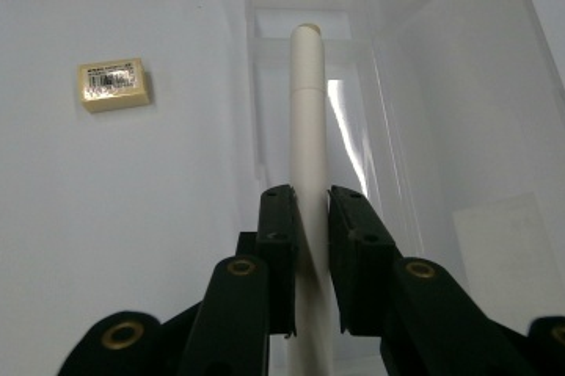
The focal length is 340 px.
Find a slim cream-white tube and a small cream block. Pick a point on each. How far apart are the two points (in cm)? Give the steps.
Slim cream-white tube: pixel (305, 118), depth ≈ 10.6 cm
Small cream block: pixel (113, 82), depth ≈ 17.7 cm
Difference across the image ≈ 9.9 cm
Depth difference = 17.7 - 10.6 = 7.1 cm
Straight-line distance = sqrt(difference across the image^2 + depth difference^2) = sqrt(9.9^2 + 7.1^2) = 12.2 cm
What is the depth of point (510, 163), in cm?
20.4
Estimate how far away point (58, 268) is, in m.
0.16
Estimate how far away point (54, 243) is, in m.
0.16
